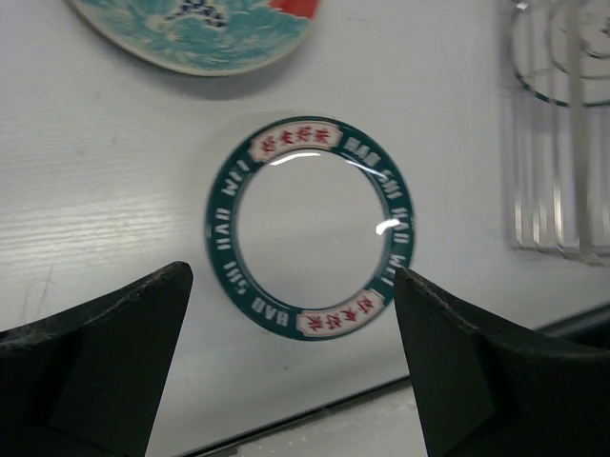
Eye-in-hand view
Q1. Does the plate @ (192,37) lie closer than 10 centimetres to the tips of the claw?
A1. no

